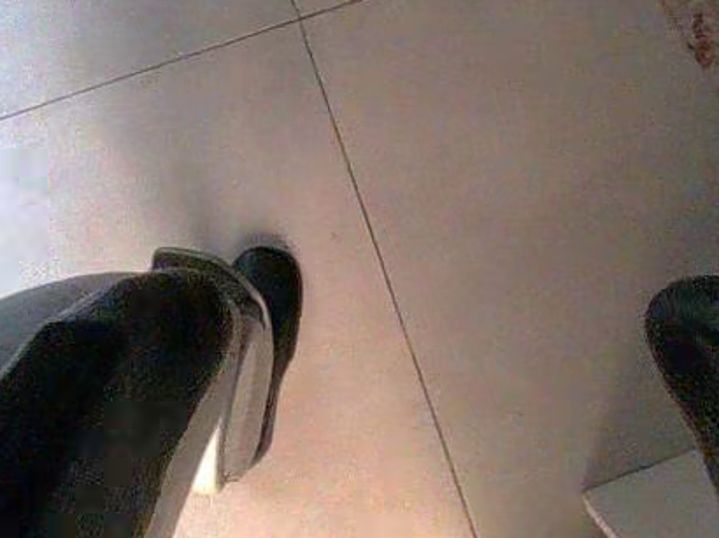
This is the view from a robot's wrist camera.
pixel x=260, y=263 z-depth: 24.2 inches.
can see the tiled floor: Yes.
